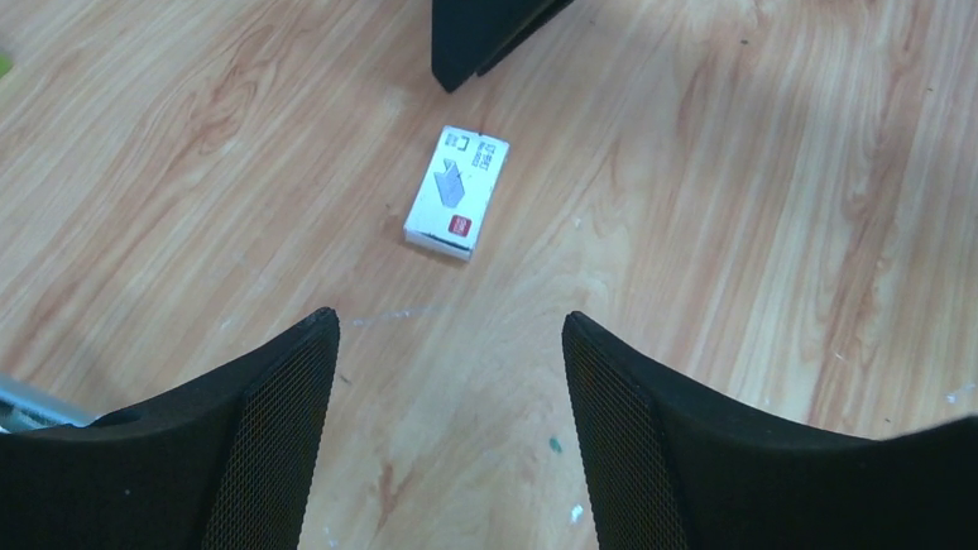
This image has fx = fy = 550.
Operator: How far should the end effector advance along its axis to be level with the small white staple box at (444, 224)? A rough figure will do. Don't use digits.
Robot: three inches
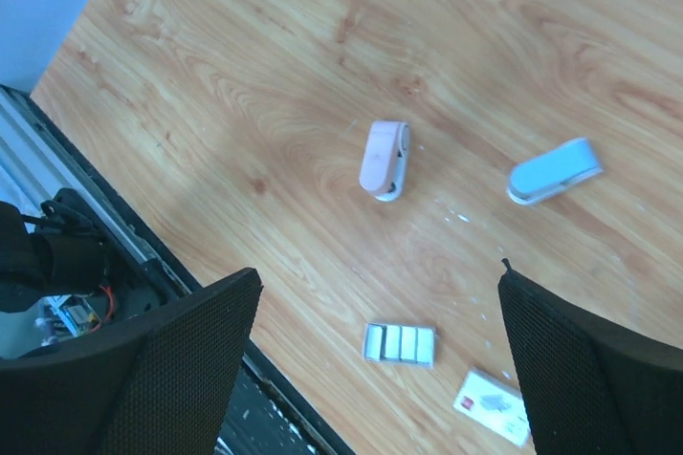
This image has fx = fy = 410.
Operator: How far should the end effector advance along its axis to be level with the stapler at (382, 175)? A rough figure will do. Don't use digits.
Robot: six inches
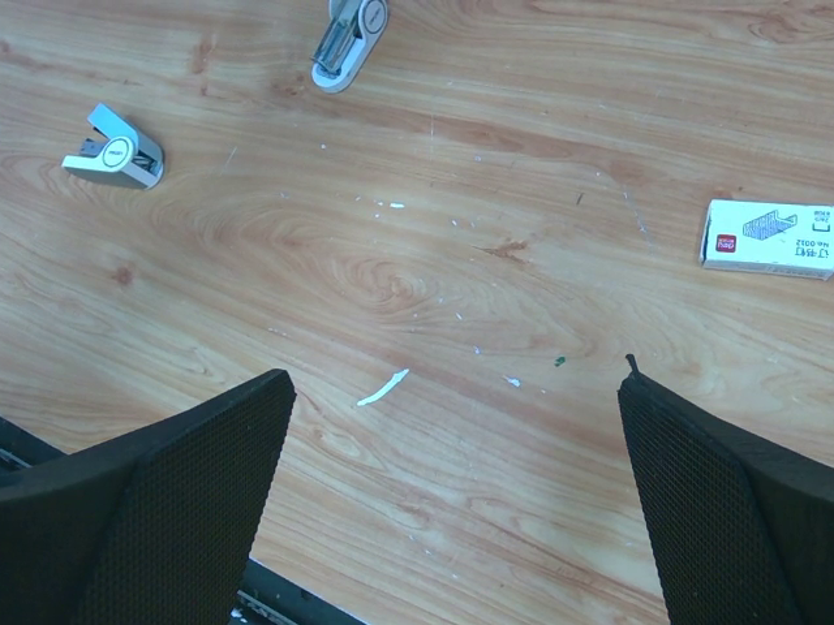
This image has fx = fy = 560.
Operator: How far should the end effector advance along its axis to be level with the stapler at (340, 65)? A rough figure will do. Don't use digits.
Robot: ten inches
